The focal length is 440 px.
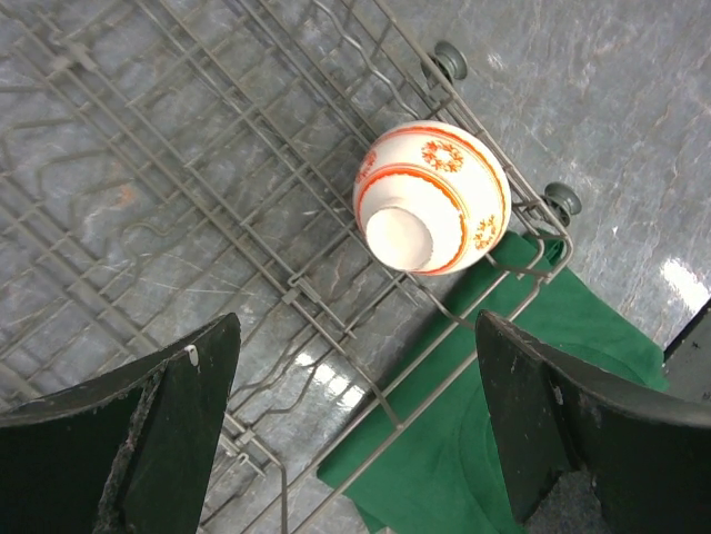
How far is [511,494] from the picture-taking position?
0.12 meters

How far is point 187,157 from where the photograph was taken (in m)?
0.33

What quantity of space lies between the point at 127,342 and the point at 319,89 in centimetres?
24.5

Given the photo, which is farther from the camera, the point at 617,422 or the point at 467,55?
the point at 467,55

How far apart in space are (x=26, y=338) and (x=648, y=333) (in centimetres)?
53.2

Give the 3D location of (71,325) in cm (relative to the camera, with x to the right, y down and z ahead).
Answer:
(-21.9, 4.3, 32.5)

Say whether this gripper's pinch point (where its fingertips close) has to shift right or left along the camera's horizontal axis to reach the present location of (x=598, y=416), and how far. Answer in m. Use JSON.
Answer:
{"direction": "right", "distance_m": 0.041}

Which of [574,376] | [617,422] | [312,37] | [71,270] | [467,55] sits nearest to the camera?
[617,422]

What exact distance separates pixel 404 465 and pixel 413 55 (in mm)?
335

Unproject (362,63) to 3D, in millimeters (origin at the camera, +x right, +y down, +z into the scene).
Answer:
(1, -166, 351)

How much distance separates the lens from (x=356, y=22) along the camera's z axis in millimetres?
349

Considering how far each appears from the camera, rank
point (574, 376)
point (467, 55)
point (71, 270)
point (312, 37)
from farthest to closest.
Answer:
1. point (467, 55)
2. point (312, 37)
3. point (71, 270)
4. point (574, 376)

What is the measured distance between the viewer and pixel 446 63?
0.884ft

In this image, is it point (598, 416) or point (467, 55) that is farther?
point (467, 55)

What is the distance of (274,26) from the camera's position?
0.34 metres

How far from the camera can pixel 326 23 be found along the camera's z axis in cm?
34.4

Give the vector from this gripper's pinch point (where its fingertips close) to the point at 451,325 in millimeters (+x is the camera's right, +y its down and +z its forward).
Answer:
(72, 26, 191)

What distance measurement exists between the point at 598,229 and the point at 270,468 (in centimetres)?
35.6

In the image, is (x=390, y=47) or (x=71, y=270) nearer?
(x=71, y=270)

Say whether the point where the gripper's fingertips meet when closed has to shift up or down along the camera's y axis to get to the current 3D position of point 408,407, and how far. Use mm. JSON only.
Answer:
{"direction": "down", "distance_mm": 92}

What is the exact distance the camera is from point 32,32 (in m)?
0.31

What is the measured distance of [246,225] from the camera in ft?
1.09

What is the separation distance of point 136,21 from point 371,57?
0.586 feet

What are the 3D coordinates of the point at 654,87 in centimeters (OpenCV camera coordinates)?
(27.1, -16.8, 39.8)

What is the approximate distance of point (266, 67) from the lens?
338mm

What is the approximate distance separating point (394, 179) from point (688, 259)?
331mm

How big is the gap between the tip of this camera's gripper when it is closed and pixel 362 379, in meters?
0.23
